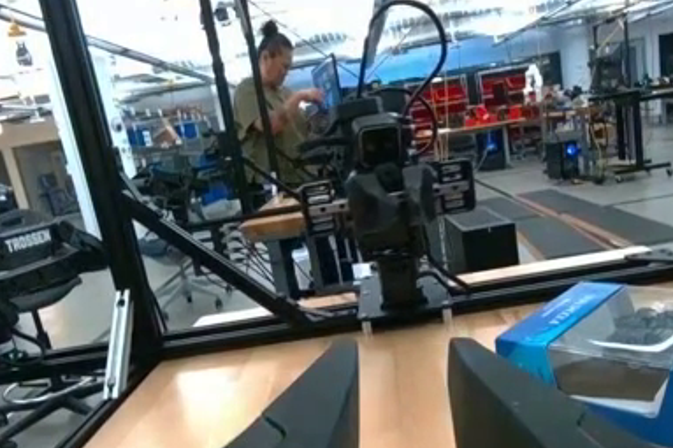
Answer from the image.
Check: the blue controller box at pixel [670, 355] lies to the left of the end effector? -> nope
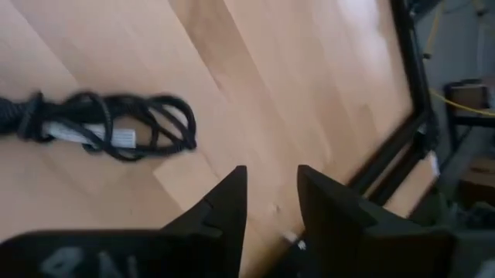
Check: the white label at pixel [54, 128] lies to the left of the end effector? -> yep
